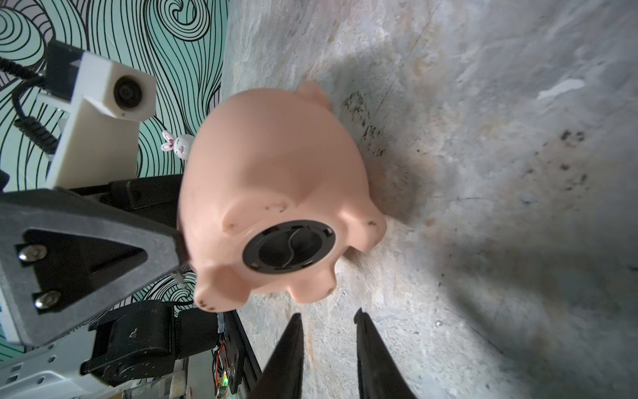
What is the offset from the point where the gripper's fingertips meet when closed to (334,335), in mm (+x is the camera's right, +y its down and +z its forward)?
(7, 43, 69)

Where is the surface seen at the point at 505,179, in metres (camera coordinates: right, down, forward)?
(0.074, -0.007, 0.092)

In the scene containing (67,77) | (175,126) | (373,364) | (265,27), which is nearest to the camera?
(373,364)

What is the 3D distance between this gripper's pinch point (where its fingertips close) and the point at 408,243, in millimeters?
59

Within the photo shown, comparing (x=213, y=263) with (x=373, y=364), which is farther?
(x=213, y=263)

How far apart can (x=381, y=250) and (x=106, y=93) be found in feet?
0.605

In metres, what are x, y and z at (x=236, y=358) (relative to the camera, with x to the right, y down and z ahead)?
(-0.117, 0.200, 0.297)

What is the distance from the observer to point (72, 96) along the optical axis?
129 mm

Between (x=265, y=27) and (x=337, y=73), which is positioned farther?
(x=265, y=27)

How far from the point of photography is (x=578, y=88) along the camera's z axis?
0.254 feet

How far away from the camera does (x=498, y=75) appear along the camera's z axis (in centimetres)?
9.5

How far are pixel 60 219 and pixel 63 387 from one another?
297 mm

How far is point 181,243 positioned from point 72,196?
51 mm

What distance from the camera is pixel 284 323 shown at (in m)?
0.223

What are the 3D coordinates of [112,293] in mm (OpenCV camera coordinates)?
(-98, 42, 103)

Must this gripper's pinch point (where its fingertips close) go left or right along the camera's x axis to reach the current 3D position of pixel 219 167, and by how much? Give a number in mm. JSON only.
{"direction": "left", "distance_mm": 41}

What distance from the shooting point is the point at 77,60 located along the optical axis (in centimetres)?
13.1

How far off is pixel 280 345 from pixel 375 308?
0.078m

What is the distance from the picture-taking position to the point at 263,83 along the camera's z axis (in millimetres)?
300

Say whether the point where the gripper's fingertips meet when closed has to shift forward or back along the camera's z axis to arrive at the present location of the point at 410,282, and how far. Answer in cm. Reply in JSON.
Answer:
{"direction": "forward", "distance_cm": 2.5}

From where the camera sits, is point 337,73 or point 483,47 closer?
point 483,47

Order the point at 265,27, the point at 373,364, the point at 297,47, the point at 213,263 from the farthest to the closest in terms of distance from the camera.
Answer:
the point at 265,27
the point at 297,47
the point at 213,263
the point at 373,364

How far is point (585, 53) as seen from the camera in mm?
76

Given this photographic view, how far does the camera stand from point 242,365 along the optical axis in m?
0.297

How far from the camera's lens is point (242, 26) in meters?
0.393

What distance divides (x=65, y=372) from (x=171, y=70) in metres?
0.525

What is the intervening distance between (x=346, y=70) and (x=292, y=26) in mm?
120
